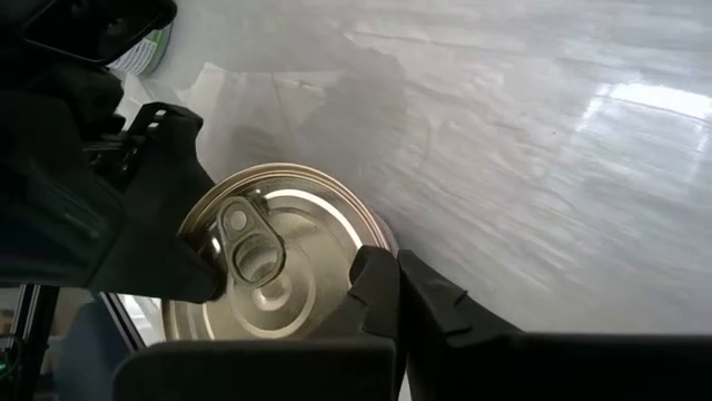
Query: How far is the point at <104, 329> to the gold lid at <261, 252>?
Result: 11.4 inches.
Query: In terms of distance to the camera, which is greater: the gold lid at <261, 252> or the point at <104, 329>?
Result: The point at <104, 329>.
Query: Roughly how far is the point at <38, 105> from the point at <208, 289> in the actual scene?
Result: 3.1 inches.
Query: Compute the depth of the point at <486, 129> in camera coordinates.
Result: 5.0 inches.
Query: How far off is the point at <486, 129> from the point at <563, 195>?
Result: 1.3 inches.
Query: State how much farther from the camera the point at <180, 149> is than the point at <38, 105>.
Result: 2.8 inches.
